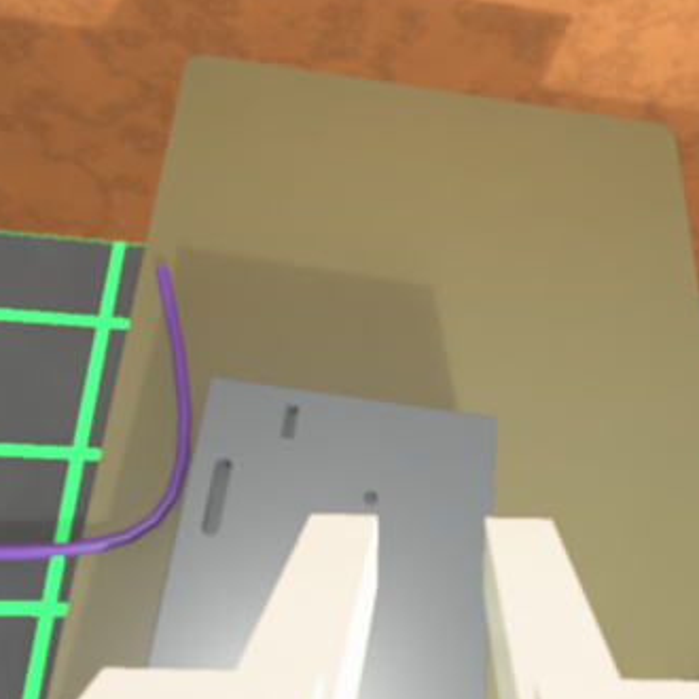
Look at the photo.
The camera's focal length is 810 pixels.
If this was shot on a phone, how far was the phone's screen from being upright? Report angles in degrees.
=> about 62°
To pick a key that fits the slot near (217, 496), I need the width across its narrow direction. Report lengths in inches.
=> about 0.2 inches
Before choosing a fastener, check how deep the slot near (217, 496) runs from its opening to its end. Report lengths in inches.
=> about 0.3 inches
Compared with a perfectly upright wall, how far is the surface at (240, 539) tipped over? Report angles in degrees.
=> about 90°
